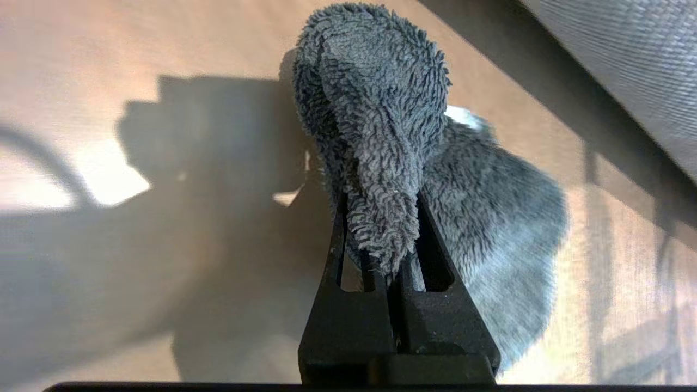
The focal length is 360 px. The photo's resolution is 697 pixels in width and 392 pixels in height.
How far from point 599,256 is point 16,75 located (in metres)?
0.34

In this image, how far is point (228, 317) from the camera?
0.16 m

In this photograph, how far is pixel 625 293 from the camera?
0.27 m

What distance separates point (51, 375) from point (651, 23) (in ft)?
0.93

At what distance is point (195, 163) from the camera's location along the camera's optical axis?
0.15 m

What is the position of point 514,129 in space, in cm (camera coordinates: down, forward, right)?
(-4.3, 21.3, 10.1)

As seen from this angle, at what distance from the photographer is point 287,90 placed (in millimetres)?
158

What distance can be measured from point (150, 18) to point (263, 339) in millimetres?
143

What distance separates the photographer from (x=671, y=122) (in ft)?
0.62

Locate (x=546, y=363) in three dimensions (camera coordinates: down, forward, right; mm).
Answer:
(111, 236, 134)

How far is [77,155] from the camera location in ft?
0.43

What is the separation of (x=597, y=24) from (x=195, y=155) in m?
0.19

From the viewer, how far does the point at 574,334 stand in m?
0.25

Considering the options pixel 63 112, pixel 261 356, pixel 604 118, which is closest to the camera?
pixel 63 112

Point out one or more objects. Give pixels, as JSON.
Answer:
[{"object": "cloth", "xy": [381, 136]}]

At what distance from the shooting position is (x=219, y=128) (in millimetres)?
148

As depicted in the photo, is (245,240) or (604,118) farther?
(604,118)

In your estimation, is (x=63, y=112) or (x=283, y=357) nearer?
(x=63, y=112)
